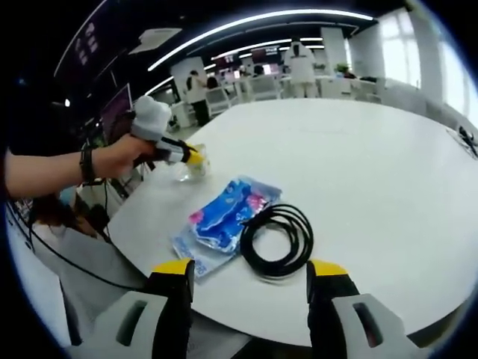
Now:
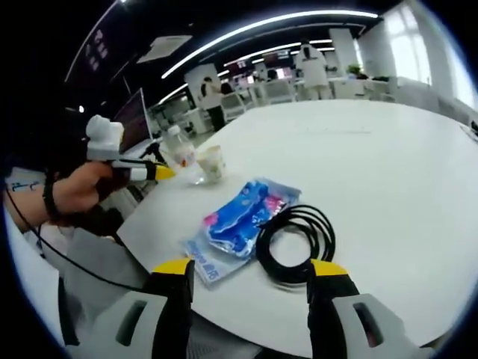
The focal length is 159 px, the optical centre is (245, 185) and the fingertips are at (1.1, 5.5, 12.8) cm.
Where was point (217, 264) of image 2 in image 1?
[204, 260]
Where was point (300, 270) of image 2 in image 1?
[281, 264]
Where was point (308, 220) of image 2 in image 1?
[288, 218]
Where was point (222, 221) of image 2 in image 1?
[207, 219]
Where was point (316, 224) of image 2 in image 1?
[295, 221]
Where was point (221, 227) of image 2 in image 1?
[207, 225]
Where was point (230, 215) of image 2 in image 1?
[215, 212]
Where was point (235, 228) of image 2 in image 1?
[220, 225]
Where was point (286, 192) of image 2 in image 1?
[268, 191]
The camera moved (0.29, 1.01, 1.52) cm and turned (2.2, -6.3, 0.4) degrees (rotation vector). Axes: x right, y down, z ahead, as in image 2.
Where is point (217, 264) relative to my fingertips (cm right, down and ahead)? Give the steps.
Same point in image 1: (204, 260)
Lens distortion: small
With the camera's turn undone = (204, 260) rotated by (-2.2, 6.3, -0.4) degrees = (222, 266)
Shift in x = 222 - 217 = 5 px, too small to triangulate
Depth ≈ 21.6 cm
Right of the camera ≈ -4.3 cm
Down from the camera ≈ 11.9 cm
Offset = (right, down, depth) - fingertips = (-4.3, 11.9, 21.6) - (1.1, 5.5, 12.8) = (-5.4, 6.4, 8.8) cm
Between the fingers? no
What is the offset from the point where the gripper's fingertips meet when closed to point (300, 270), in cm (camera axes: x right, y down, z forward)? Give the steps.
Same point in image 1: (281, 264)
Lens distortion: too large to triangulate
Depth ≈ 17.1 cm
Right of the camera ≈ 6.9 cm
Down from the camera ≈ 10.6 cm
Offset = (right, down, depth) - fingertips = (6.9, 10.6, 17.1) - (1.1, 5.5, 12.8) = (5.8, 5.1, 4.3) cm
Between the fingers? no
